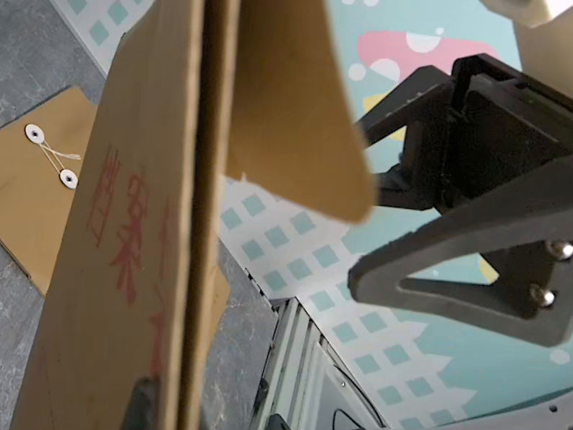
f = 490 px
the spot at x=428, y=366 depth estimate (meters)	0.856
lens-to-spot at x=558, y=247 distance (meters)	0.194
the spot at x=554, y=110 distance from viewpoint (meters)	0.215
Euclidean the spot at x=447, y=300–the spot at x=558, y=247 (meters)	0.038
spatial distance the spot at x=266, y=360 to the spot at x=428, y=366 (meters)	0.274
